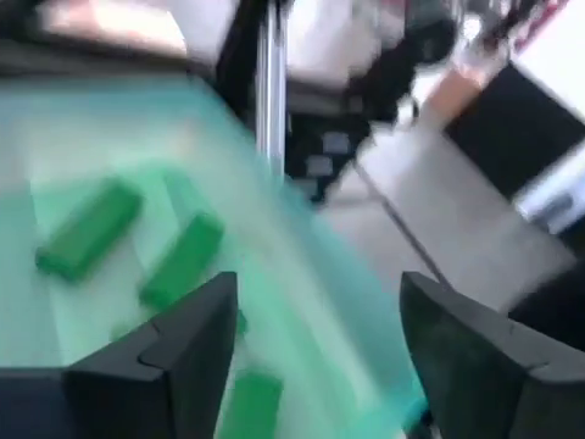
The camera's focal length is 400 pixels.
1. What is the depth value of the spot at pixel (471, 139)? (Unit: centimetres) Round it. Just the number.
316
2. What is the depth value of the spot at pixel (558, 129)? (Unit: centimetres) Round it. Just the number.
274
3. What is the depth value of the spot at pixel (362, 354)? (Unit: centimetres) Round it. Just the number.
28
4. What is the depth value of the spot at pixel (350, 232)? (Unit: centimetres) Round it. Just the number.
191
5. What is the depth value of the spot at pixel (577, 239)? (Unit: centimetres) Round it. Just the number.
296
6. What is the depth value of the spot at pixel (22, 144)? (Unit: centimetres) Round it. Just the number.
26
